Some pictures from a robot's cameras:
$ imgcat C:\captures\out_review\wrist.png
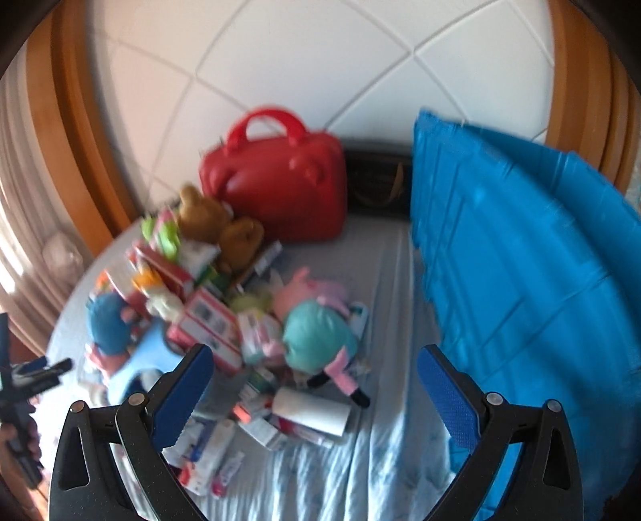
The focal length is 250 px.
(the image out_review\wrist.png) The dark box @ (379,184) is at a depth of 518 mm.
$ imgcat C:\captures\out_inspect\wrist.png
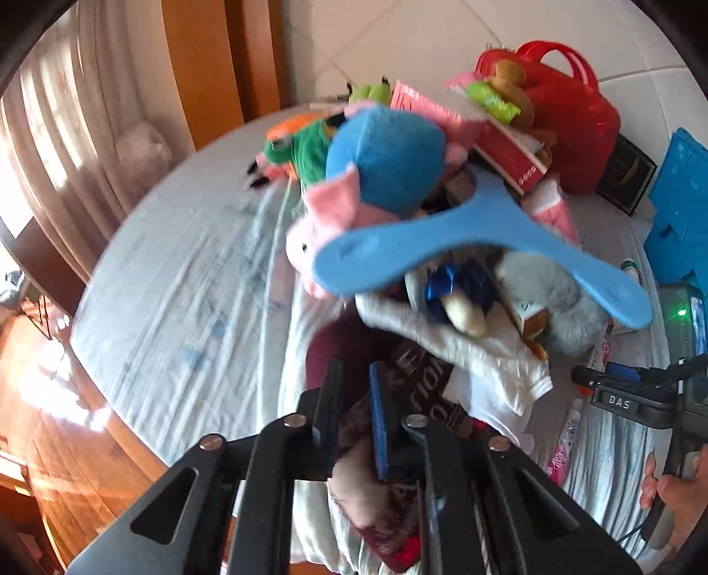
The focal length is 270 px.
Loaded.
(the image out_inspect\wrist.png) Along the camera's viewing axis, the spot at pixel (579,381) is 164 mm out.
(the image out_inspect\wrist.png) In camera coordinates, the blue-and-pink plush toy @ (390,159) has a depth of 165 mm.
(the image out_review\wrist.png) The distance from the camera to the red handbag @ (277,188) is 434 mm.
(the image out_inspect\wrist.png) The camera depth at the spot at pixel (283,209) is 306 mm.
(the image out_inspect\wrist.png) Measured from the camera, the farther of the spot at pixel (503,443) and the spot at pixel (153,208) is the spot at pixel (153,208).
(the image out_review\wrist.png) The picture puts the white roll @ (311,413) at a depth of 270 mm.
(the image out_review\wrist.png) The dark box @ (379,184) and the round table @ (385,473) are 536 mm apart.
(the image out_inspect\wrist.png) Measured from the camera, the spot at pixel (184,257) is 268 mm away.
